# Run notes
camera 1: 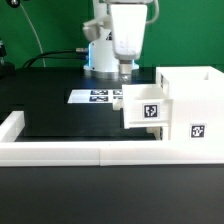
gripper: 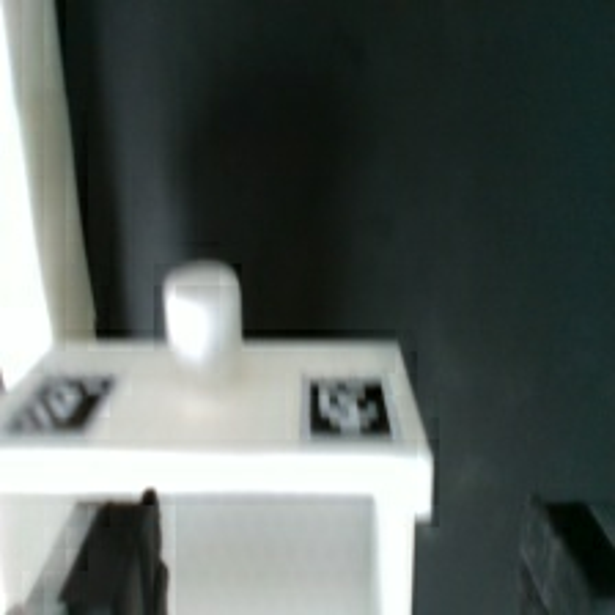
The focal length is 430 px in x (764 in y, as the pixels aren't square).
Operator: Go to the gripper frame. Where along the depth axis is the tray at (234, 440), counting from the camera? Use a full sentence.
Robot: The depth of the tray at (234, 440) is 0.102 meters.
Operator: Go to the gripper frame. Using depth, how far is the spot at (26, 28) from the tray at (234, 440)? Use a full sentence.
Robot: Going straight from the spot at (26, 28) to the tray at (234, 440) covers 0.113 meters.
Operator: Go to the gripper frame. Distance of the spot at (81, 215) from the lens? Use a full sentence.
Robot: The range from the camera to the spot at (81, 215) is 0.178 meters.
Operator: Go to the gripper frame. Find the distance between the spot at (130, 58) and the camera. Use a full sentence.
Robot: The camera depth at the spot at (130, 58) is 0.167 meters.
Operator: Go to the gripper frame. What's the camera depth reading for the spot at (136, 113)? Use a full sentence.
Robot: The z-distance from the camera to the spot at (136, 113) is 0.171 meters.
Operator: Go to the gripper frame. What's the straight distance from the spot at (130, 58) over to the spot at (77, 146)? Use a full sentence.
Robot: The distance from the spot at (130, 58) to the spot at (77, 146) is 0.030 meters.
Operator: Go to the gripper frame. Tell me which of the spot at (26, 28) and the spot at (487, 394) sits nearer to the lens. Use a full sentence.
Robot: The nearer to the camera, of the spot at (26, 28) and the spot at (487, 394), is the spot at (26, 28).
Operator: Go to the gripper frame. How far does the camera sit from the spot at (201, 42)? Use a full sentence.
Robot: The spot at (201, 42) sits 0.166 meters from the camera.
